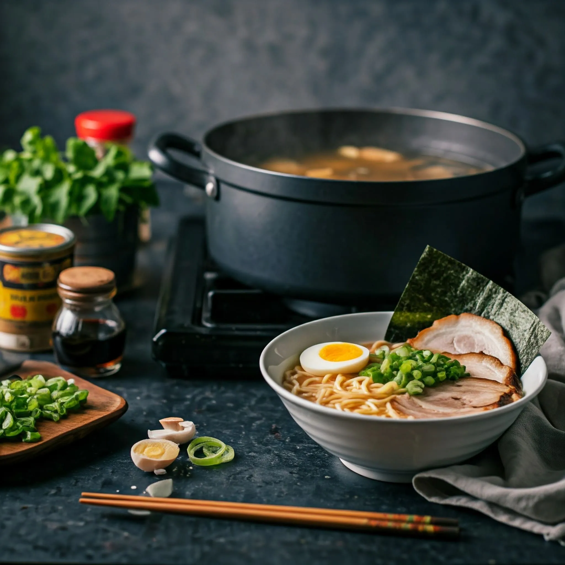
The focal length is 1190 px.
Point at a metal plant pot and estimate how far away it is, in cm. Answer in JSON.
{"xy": [108, 243], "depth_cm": 101.7}
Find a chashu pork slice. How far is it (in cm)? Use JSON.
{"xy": [455, 398], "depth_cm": 76.3}
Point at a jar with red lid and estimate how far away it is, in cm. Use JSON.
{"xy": [114, 133], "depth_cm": 108.6}
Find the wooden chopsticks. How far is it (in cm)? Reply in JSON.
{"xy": [285, 514], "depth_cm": 72.1}
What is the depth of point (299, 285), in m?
0.895
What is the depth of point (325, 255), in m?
0.877
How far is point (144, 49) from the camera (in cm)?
127.8
